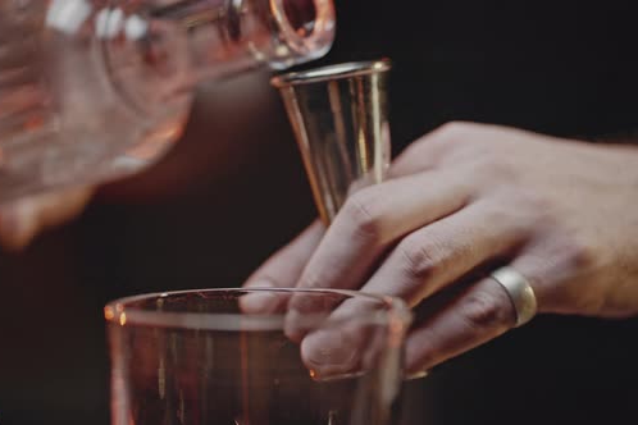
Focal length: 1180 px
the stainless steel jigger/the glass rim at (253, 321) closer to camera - the glass rim
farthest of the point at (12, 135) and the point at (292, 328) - the point at (12, 135)
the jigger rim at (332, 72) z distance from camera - 41.1 centimeters
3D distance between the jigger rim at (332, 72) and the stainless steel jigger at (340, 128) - 2.7 centimeters
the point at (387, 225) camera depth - 41.0 centimeters
